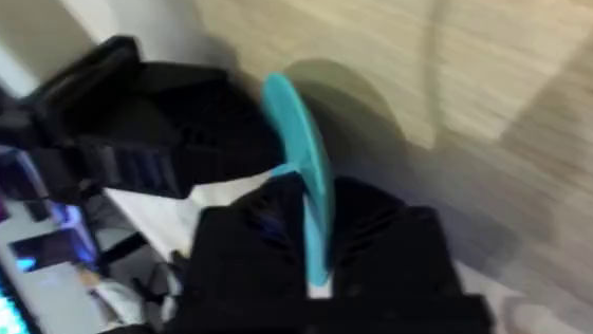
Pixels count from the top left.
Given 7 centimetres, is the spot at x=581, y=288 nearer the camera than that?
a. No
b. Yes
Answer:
a.
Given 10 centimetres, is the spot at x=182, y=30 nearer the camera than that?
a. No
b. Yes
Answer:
a.
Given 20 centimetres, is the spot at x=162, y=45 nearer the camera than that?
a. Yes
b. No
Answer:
b.
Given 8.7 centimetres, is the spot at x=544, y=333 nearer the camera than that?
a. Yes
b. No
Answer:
b.
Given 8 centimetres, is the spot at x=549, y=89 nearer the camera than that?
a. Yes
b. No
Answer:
b.
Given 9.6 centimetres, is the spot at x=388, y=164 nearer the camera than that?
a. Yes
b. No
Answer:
b.
